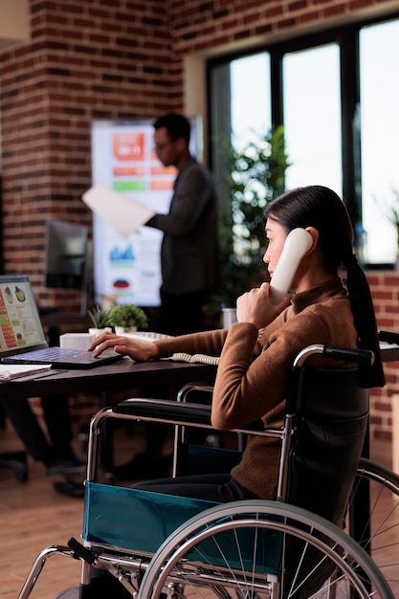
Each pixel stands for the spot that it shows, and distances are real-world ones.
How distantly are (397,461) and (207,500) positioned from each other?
3.17m

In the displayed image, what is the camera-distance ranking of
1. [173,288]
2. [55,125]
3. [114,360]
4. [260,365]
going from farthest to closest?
[55,125], [173,288], [114,360], [260,365]

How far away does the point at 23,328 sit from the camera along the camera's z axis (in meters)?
3.99

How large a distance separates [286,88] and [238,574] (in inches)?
250

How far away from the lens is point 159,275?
842cm

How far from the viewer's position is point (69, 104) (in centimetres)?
869

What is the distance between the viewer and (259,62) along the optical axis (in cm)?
900

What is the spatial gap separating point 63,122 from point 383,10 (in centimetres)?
218

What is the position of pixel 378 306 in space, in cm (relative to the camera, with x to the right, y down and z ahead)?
(100, 4, 773)

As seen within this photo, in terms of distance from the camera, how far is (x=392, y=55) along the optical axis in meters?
7.84

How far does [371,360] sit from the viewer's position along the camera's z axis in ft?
8.49

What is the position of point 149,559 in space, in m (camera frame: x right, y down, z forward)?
(-0.10, 0.54, 2.84)

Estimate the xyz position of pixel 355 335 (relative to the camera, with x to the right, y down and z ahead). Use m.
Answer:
(0.33, 0.07, 2.87)

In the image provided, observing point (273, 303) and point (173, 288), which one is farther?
point (173, 288)

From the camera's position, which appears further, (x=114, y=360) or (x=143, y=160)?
(x=143, y=160)

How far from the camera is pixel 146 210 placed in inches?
232

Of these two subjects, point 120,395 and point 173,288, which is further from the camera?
point 120,395

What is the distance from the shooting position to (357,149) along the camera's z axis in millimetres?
8157

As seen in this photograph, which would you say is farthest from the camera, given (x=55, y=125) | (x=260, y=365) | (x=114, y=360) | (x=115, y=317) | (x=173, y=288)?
(x=55, y=125)

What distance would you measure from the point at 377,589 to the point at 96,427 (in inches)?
27.4

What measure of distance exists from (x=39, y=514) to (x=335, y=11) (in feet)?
11.9

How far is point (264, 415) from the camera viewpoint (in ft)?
9.40

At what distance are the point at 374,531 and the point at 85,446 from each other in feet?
8.54
